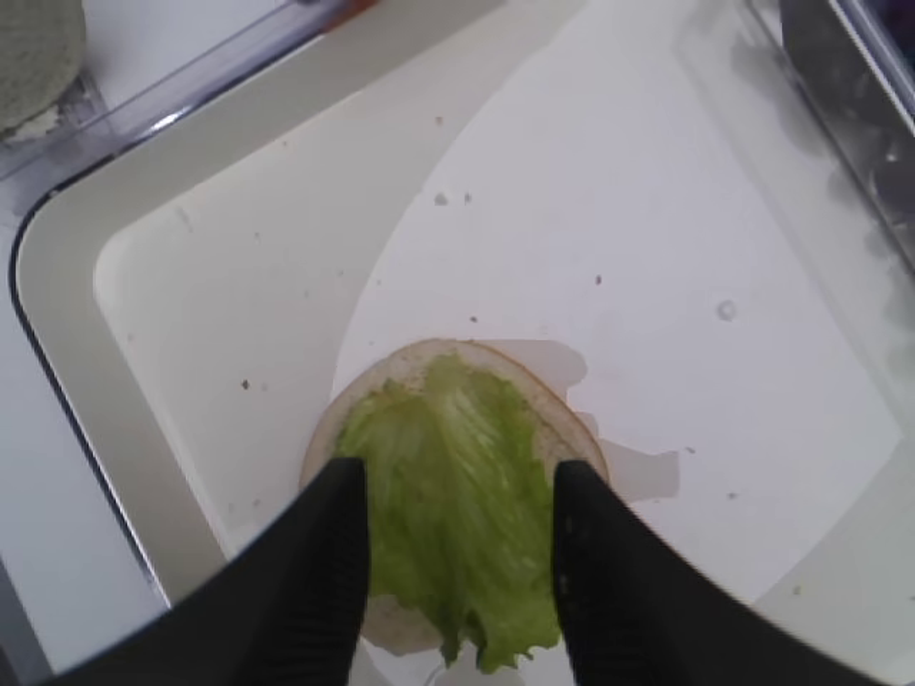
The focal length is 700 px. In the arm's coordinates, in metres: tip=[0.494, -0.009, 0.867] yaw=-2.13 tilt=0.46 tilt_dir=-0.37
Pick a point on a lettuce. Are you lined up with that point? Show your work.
Lettuce: at (455, 532)
Spot straight below the gripper: (481, 432)
Gap right in the picture ≈ -0.007 m
Gap up in the picture ≈ -0.025 m
Picture right, in the arm's axes = (cos(yaw), sin(yaw)) = (cos(-2.13), sin(-2.13)) = (-0.531, -0.848)
Picture up, in the arm's axes = (-sin(yaw), cos(yaw)) = (0.848, -0.531)
Move = gap right × picture right + gap up × picture up = -0.007 × (-0.531, -0.848) + (-0.025) × (0.848, -0.531) = (-0.017, 0.019) m
Goal = tip + move = (0.494, -0.009) + (-0.017, 0.019) = (0.477, 0.010) m
Distance to move = √((-0.017)² + 0.019²) = 0.025 m
Lined up (within 0.02 m)? 0.025 ≥ 0.02, so no
